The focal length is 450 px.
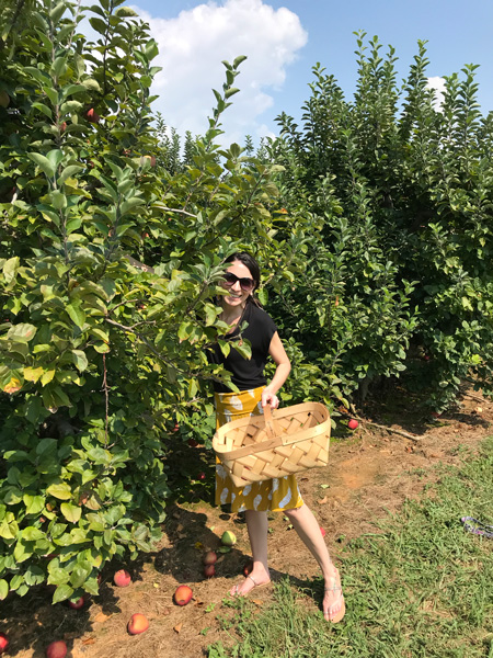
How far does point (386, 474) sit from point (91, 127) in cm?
349

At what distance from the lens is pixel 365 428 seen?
4.83 m

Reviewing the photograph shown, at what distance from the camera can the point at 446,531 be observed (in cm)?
309

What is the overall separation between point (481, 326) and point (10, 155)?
13.9 ft

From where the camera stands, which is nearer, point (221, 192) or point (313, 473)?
point (221, 192)

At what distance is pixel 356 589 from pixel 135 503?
1386 millimetres

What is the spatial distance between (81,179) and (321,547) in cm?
238

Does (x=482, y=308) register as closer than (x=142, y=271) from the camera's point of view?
No

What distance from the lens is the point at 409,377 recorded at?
529cm

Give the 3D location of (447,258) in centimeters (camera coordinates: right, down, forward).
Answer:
(198, -70, 446)

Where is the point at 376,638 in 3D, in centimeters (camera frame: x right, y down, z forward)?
(67, 159, 232)

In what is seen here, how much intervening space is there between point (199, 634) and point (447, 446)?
2982 millimetres

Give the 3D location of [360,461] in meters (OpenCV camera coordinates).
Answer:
(1.08, 1.24, 4.25)

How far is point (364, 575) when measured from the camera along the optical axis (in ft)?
9.07

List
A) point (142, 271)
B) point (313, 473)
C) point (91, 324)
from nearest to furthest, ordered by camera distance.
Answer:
point (91, 324) → point (142, 271) → point (313, 473)

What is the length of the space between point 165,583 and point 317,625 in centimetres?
98

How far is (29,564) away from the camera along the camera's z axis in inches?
79.4

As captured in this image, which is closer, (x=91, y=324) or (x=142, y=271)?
(x=91, y=324)

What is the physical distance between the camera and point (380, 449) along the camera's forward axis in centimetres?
447

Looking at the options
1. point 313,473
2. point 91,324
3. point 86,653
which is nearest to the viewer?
point 91,324

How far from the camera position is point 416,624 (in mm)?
2387

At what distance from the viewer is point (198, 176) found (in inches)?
94.0

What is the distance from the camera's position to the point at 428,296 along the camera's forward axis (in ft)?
15.3
